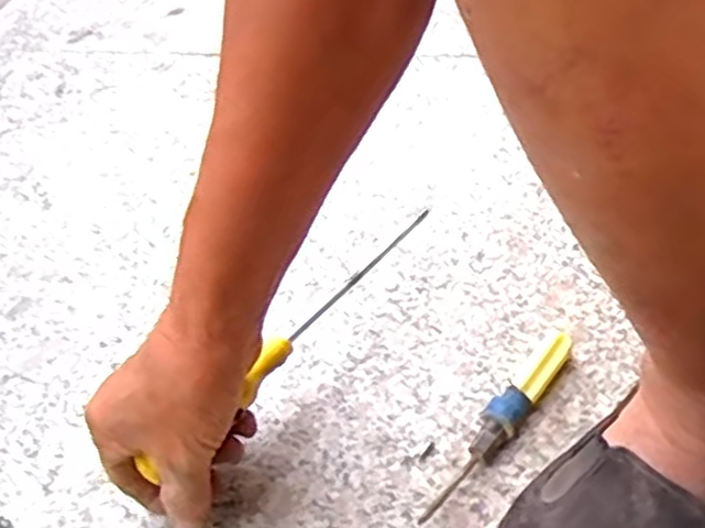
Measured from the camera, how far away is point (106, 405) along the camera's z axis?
1.242ft

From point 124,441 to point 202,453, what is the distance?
0.038 meters

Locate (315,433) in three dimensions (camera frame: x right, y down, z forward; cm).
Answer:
(-2.2, 10.2, 45.9)

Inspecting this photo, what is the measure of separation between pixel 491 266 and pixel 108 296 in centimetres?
27.7

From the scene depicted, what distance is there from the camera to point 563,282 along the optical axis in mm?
521

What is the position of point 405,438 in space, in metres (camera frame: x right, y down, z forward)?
(0.031, 0.103, 0.450)

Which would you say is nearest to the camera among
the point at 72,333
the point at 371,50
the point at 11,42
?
the point at 371,50

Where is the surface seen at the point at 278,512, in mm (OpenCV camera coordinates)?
(-41, 138, 425)

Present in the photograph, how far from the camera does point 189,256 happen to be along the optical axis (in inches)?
13.62

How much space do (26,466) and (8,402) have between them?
0.180 feet

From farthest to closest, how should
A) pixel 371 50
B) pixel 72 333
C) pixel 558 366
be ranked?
pixel 72 333, pixel 558 366, pixel 371 50

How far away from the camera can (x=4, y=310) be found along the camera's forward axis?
0.556m

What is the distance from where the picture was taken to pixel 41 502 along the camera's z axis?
446 mm

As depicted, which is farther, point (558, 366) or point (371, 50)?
point (558, 366)

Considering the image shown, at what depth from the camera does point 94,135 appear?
2.318 feet

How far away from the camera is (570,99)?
0.168 meters

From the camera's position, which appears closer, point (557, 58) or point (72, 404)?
point (557, 58)

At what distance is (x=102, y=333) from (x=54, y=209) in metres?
0.148

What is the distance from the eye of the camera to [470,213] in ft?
1.903

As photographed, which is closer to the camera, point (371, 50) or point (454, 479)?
point (371, 50)

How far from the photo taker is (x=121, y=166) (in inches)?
26.56

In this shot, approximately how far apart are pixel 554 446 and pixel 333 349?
0.154 metres

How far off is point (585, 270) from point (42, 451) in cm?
37.2
